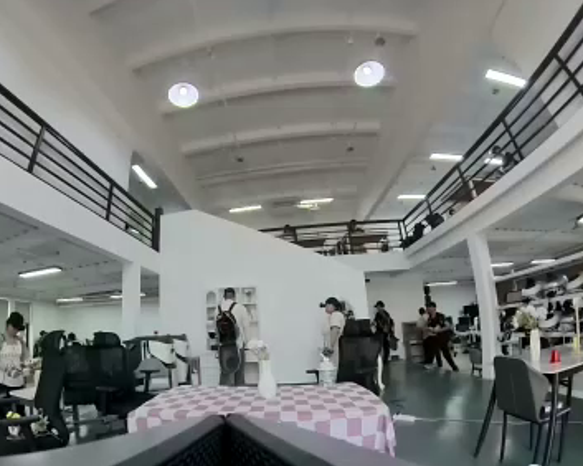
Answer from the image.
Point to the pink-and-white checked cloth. x=273, y=410
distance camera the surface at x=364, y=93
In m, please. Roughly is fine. ~5.6m.
